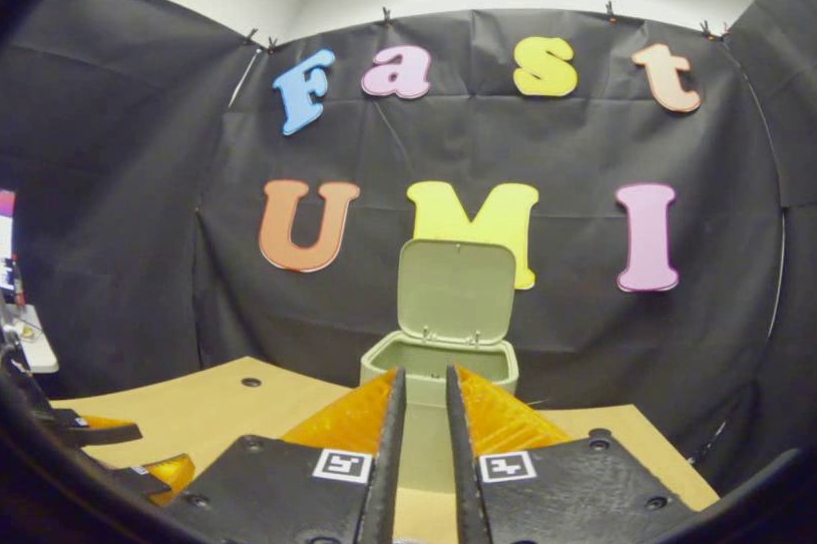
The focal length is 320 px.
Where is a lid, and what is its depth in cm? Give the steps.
Location: (456, 275)
Edges: (398, 289), (512, 295)
Apparent span = √((512 − 398)² + (295 − 289)²) = 114 px
Real span ≈ 19.2 cm
Depth = focal length × real span / apparent span = 320 × 19.2 / 114 = 53.9 cm
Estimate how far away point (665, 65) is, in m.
0.65
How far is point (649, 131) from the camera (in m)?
0.69
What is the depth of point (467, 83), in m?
0.88
